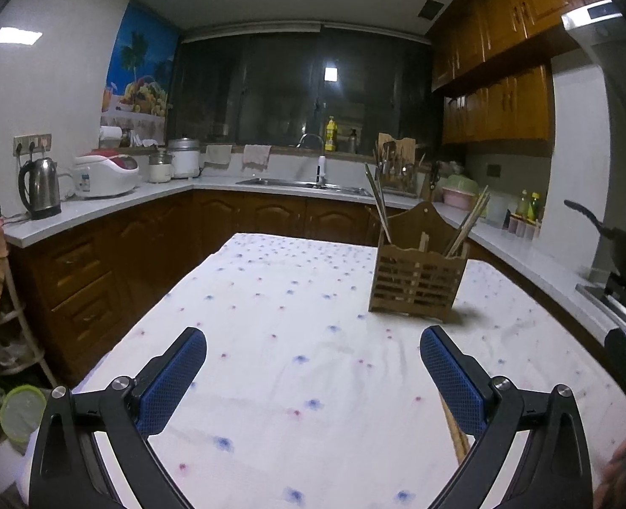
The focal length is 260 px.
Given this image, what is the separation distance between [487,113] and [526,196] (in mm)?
512

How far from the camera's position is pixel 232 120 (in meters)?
1.915

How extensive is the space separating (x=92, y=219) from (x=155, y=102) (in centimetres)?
156.3

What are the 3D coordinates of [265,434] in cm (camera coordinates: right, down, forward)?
(-4.2, 15.9, 18.9)

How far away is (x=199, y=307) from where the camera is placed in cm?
35.9

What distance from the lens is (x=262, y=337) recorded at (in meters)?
0.322

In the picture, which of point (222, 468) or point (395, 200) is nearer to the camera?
point (222, 468)

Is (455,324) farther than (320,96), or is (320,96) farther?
(320,96)

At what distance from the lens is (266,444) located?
0.586ft

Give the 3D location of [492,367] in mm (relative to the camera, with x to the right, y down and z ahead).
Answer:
(251, 157, 275)

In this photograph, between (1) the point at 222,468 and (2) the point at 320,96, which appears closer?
(1) the point at 222,468

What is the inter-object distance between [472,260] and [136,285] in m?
1.350

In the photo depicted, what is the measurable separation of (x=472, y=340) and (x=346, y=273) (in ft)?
0.933

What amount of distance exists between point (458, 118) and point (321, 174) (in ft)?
3.581

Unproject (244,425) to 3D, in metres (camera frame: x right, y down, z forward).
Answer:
(-0.062, 0.155, 0.194)

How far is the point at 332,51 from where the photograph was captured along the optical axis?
5.498 ft

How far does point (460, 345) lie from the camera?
12.90 inches

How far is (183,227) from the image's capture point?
1.404 meters

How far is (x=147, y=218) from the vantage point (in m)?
1.040

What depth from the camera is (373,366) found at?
28.9 cm

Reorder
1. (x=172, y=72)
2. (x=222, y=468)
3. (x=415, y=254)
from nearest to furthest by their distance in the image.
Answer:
(x=222, y=468) → (x=415, y=254) → (x=172, y=72)

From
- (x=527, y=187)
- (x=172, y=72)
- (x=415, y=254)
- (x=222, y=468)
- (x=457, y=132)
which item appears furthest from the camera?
(x=172, y=72)

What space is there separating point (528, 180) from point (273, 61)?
2074 mm
